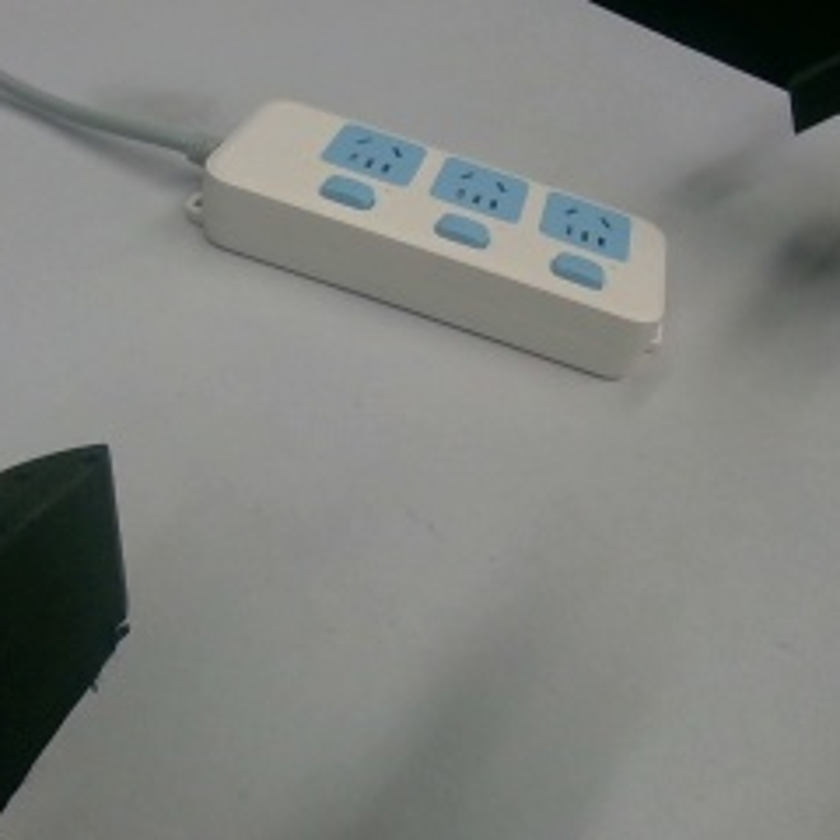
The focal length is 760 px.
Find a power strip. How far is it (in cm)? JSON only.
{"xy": [362, 208], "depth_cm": 26.1}
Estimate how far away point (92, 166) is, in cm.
29.5
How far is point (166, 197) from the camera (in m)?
0.291
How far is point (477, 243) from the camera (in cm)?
25.9
